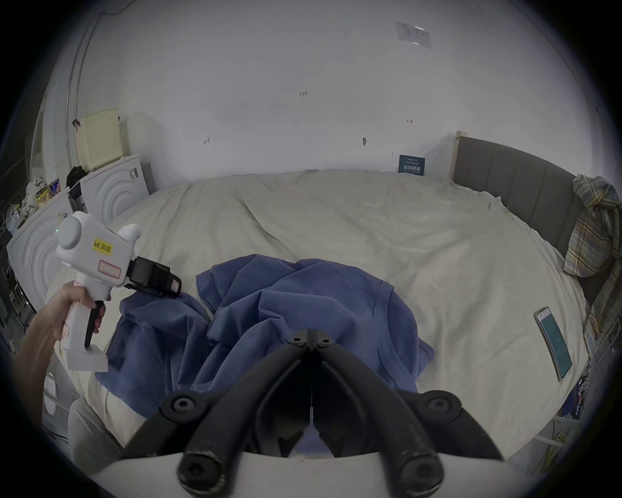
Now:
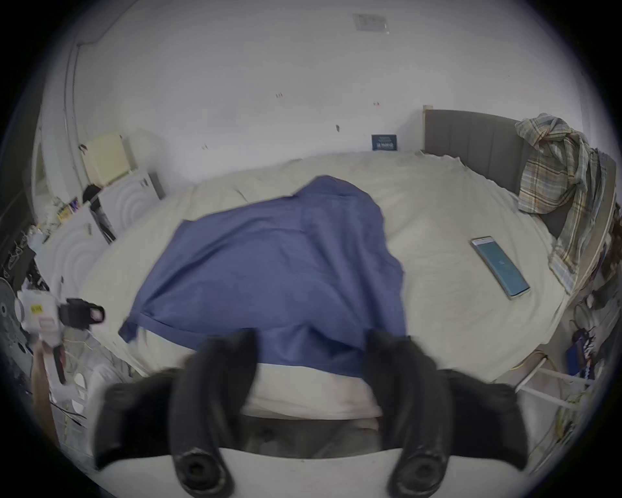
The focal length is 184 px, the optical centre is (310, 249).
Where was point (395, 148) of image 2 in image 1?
[421, 172]
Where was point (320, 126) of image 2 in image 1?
[344, 136]
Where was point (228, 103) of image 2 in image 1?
[242, 94]
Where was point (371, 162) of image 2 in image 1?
[407, 188]
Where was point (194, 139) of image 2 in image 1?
[196, 131]
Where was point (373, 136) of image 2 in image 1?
[401, 156]
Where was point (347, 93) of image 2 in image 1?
[380, 104]
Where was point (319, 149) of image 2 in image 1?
[340, 162]
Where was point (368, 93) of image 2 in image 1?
[402, 107]
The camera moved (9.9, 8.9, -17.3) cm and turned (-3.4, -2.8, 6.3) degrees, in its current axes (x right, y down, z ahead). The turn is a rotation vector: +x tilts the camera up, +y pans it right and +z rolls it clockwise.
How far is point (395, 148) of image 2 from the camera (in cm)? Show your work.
Same point in image 1: (421, 172)
Lens distortion: too large to triangulate
Depth by eye ≈ 106.1 cm
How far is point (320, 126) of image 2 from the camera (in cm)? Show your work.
Same point in image 1: (344, 136)
Lens distortion: too large to triangulate
Depth by eye ≈ 102.5 cm
